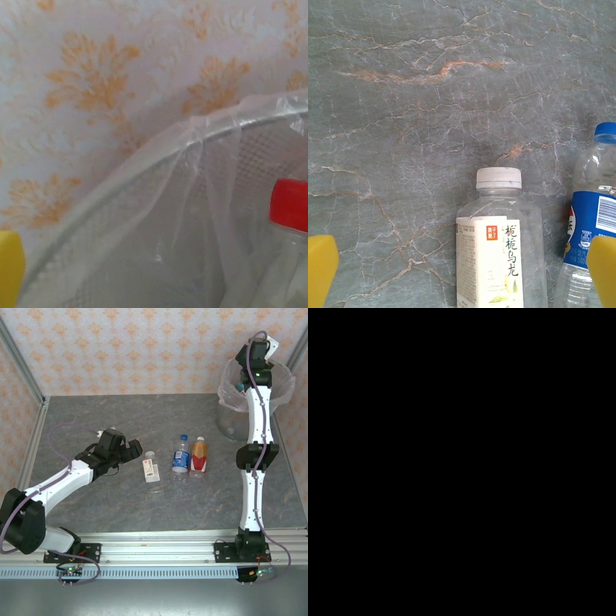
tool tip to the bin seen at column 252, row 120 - 7.3 centimetres
